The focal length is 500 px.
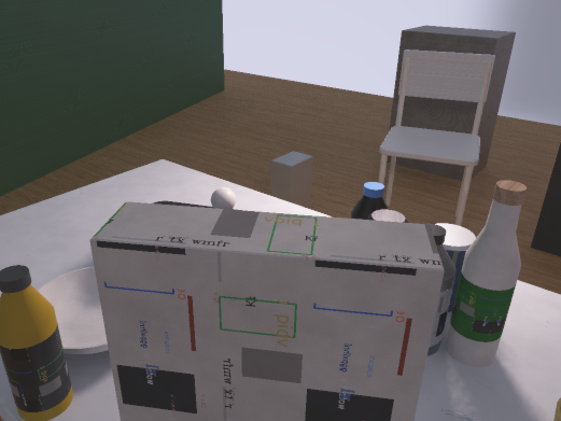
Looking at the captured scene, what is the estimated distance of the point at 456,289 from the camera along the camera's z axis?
0.70m

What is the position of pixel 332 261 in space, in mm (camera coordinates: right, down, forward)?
(27, 27, 265)

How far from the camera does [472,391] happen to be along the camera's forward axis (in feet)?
1.94

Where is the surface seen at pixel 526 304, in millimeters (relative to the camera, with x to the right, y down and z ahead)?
(358, 137, 749)

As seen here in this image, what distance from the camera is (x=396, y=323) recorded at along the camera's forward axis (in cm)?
27.7

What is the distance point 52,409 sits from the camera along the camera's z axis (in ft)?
1.74

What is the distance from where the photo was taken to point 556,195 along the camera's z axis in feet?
7.70

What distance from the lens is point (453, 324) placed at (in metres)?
0.63

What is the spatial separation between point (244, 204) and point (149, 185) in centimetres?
23.6

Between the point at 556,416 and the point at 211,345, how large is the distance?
13.69 inches

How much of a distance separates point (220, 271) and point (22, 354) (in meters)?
0.33

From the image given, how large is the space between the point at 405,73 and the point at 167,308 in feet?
8.20

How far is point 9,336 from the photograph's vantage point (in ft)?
1.56

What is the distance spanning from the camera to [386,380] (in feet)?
0.97

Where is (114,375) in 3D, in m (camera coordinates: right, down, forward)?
(-0.109, 0.108, 0.323)

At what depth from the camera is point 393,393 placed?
299 millimetres
